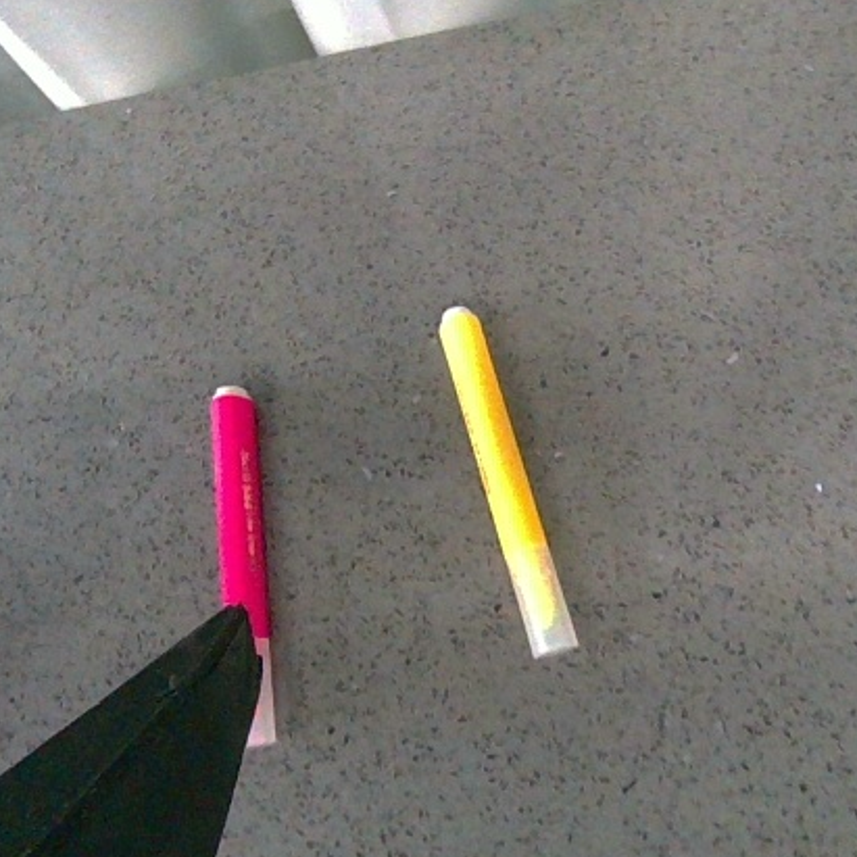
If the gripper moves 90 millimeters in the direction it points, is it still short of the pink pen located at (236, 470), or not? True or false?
True.
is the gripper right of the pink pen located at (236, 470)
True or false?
True.
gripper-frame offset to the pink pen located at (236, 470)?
Left by 111 millimeters / down by 90 millimeters / forward by 184 millimeters.
